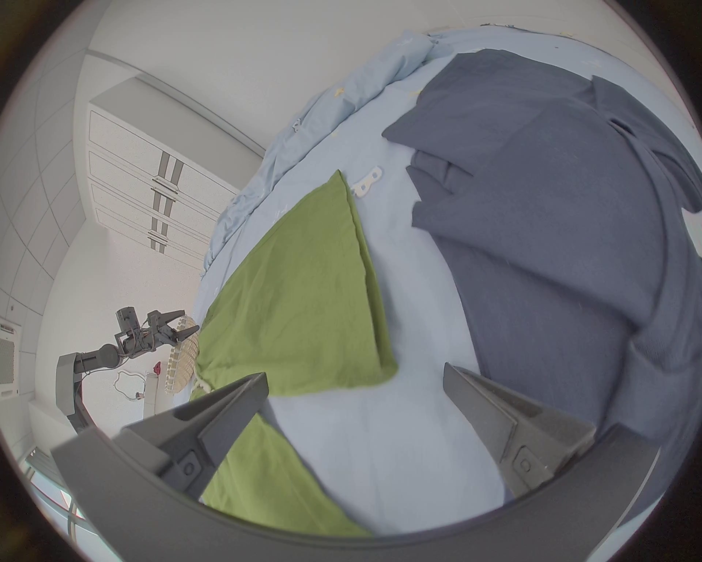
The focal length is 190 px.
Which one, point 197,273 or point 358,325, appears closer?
point 358,325

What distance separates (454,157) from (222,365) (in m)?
0.365

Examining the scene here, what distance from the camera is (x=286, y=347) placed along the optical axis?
0.170 m

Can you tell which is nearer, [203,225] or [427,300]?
[427,300]

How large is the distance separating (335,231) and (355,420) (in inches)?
6.52

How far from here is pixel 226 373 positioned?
0.212m

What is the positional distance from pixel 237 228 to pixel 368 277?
76.5cm

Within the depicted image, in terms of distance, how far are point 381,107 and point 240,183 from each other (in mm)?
1259

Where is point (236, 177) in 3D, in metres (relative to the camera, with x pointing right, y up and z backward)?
(-0.806, 0.736, -1.127)

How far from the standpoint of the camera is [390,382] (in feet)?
0.339

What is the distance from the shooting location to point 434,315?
0.337ft

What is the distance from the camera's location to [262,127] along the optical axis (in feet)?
3.785

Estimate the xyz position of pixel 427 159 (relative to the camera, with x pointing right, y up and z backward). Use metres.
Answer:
(0.069, 0.107, -0.142)

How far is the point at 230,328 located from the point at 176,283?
3.144 m

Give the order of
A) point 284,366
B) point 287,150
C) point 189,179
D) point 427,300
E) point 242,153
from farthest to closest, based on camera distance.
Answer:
point 242,153, point 189,179, point 287,150, point 284,366, point 427,300

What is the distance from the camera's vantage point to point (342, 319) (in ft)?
0.449

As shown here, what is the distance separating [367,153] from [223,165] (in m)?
1.394

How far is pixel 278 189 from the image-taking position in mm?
480

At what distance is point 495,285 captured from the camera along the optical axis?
82 mm

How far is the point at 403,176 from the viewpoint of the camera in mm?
165

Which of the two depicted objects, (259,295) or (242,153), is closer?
(259,295)

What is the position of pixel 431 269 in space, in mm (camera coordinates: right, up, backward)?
(52, 7, -115)

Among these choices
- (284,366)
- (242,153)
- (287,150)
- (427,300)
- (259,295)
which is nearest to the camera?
(427,300)
